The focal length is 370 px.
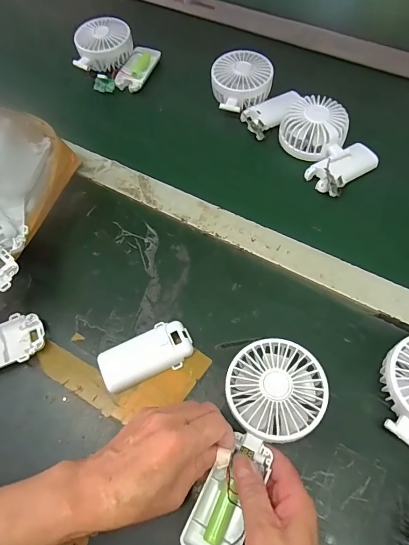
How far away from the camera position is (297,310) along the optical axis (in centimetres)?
40.1

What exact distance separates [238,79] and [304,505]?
51.5cm

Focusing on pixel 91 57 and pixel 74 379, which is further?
pixel 91 57

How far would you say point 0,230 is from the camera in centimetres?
37.8

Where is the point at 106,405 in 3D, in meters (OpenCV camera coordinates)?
(-0.097, 0.132, 0.361)

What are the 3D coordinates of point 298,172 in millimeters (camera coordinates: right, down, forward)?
(125, -133, 485)

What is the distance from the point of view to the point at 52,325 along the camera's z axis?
0.402 m

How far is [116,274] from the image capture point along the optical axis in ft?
1.405

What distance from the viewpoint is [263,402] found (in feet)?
1.036

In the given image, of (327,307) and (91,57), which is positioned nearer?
(327,307)

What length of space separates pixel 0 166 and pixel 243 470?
15.52 inches

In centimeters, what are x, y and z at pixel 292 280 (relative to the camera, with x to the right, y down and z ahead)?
(10.0, 0.9, 41.5)

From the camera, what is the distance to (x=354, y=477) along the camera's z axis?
0.327 meters

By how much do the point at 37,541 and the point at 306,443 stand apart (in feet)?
0.759

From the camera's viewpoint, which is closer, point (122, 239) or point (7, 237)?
point (7, 237)

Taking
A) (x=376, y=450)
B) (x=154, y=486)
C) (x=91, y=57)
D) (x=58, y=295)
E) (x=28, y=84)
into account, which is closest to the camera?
(x=154, y=486)

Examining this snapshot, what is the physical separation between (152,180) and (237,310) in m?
0.210

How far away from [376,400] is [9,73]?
0.840 meters

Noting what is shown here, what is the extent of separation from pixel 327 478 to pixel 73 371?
26.3 centimetres

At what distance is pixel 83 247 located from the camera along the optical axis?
0.447 m

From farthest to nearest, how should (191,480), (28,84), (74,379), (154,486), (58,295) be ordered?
1. (28,84)
2. (58,295)
3. (74,379)
4. (191,480)
5. (154,486)

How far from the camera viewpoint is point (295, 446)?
344 millimetres

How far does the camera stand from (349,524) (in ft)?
1.022
